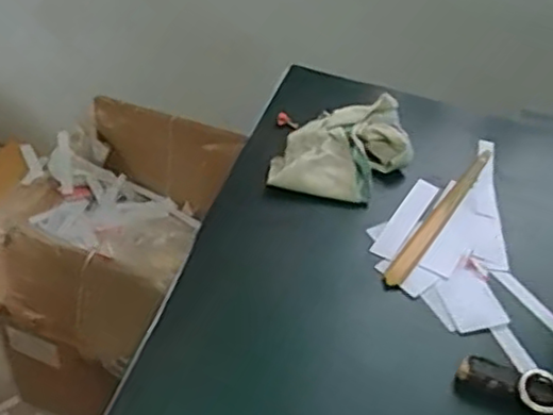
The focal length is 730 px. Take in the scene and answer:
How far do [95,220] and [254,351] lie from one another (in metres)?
0.751

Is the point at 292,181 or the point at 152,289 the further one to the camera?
the point at 152,289

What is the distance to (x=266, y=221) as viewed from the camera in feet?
2.122

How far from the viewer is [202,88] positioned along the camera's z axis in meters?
1.412

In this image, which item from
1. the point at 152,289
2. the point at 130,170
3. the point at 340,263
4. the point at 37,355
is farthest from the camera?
the point at 130,170

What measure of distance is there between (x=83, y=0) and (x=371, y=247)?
1070mm

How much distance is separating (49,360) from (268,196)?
62.5 centimetres

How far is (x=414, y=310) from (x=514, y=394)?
101 millimetres

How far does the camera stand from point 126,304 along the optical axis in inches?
39.22

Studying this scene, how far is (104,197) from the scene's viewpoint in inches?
48.98

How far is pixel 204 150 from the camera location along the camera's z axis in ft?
3.943

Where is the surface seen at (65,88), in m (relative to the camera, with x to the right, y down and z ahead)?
(-0.447, -0.251, 1.539)

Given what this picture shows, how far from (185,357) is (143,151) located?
744mm

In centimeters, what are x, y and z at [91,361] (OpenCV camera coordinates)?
(-27.1, 22.6, 106.8)

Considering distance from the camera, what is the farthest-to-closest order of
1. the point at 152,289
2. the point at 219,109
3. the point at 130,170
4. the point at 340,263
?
1. the point at 219,109
2. the point at 130,170
3. the point at 152,289
4. the point at 340,263

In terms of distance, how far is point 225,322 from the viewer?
56.1cm

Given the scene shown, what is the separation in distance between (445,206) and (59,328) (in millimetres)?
637

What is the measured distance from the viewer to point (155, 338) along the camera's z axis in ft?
1.798

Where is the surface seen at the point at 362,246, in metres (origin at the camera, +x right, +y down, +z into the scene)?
(0.074, 0.034, 0.631)

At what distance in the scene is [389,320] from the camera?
1.903ft

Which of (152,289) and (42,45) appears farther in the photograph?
(42,45)

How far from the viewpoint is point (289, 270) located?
60.5 cm
